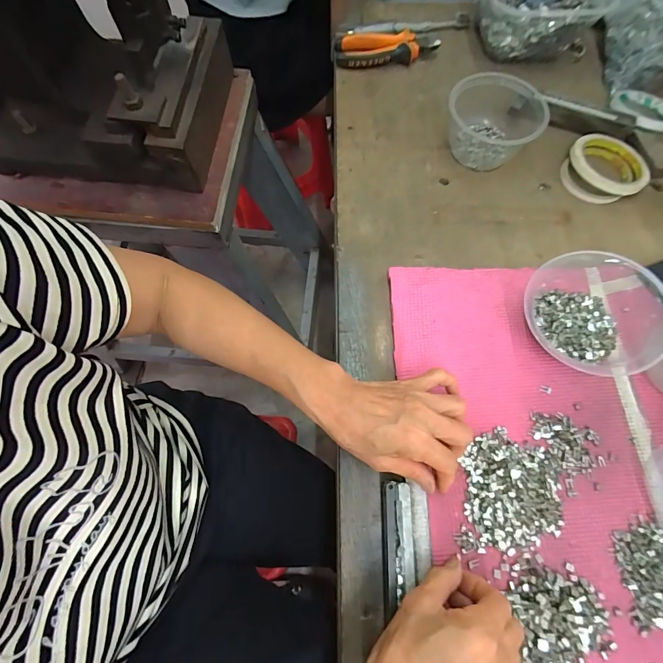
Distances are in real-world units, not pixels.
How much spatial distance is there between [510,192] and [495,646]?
0.462 metres

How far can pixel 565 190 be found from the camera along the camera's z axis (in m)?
0.467

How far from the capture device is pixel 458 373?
37.1 cm

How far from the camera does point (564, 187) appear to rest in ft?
1.530

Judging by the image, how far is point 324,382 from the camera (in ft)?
1.020

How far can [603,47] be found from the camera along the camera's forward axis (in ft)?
1.754

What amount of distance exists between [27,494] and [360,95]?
576mm

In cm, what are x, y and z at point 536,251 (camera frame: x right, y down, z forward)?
(24.7, -9.6, 43.9)

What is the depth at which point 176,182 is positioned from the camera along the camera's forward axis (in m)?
0.490

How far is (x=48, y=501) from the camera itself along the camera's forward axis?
0.729ft

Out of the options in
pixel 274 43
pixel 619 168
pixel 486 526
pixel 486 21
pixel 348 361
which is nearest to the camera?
pixel 486 526

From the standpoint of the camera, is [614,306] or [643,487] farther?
[614,306]

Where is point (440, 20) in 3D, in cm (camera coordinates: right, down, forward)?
(16.9, -48.4, 56.7)

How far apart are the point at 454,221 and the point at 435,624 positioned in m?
0.399

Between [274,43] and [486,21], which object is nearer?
[486,21]

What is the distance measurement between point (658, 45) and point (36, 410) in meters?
0.795

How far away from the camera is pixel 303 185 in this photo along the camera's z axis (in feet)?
3.841

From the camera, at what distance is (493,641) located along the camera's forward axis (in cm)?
23.4

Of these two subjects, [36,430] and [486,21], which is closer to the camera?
[36,430]

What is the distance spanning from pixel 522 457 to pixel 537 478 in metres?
0.020

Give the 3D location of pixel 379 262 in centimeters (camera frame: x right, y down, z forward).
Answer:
(5.7, -8.2, 43.1)

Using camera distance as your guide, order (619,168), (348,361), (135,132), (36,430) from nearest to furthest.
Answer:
(36,430)
(348,361)
(135,132)
(619,168)

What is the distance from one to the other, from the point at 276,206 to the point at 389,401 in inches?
25.82
